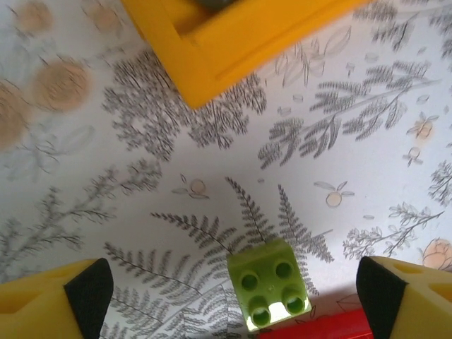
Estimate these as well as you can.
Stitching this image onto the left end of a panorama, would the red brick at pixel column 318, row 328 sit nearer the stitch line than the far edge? yes
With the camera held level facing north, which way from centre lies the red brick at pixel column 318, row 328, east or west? east
